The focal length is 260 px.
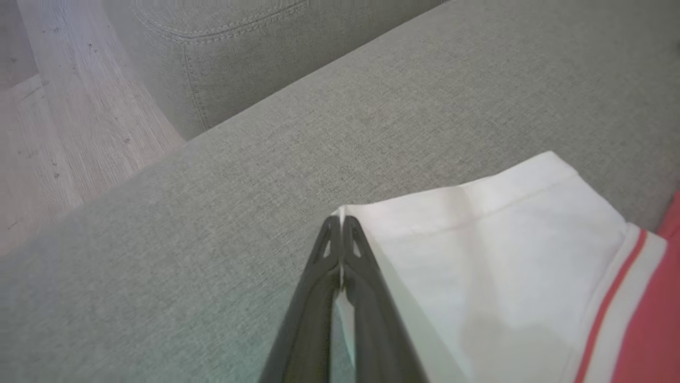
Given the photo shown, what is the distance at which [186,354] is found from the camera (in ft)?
0.341

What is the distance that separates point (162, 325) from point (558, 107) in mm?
237

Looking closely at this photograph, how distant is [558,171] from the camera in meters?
0.133

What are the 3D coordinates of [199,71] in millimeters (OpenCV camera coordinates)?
(-131, -123, 237)

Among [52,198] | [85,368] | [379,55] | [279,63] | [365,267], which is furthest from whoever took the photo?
[52,198]

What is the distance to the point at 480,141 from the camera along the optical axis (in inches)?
5.49

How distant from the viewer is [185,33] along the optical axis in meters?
0.225

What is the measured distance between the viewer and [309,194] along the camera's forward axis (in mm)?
130

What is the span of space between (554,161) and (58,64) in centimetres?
103.4

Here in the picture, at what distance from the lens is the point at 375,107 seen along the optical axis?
0.502 ft

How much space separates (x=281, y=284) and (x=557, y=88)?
0.197 m

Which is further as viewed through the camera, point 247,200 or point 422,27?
point 422,27

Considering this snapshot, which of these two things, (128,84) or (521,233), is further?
(128,84)

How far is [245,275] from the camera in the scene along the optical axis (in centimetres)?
11.6

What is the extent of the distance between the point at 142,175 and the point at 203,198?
4.4 centimetres

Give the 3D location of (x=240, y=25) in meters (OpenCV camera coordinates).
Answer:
(-0.090, -0.161, 0.230)

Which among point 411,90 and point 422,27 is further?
point 422,27

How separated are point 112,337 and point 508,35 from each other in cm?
28.9

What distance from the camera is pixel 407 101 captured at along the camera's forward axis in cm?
15.3

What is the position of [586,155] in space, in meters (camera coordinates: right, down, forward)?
(0.134, -0.026, 0.136)

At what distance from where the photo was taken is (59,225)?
0.438ft

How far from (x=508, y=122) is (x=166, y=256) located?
0.632 ft

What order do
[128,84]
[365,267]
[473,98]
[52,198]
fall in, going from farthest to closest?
[128,84] > [52,198] > [473,98] > [365,267]
